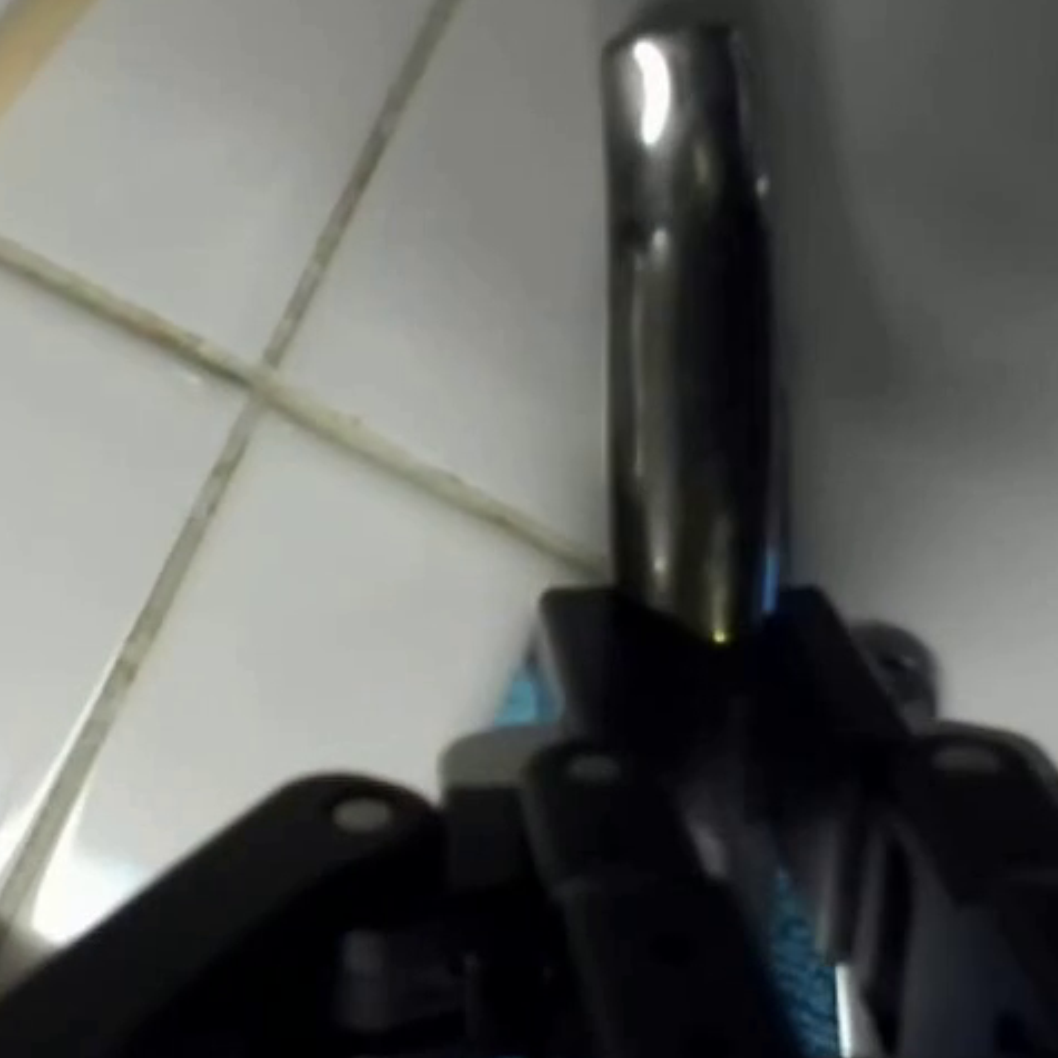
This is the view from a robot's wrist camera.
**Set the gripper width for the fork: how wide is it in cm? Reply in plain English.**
Around 1.6 cm, I'd say.

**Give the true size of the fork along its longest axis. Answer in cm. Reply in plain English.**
It measures roughly 6.0 cm.

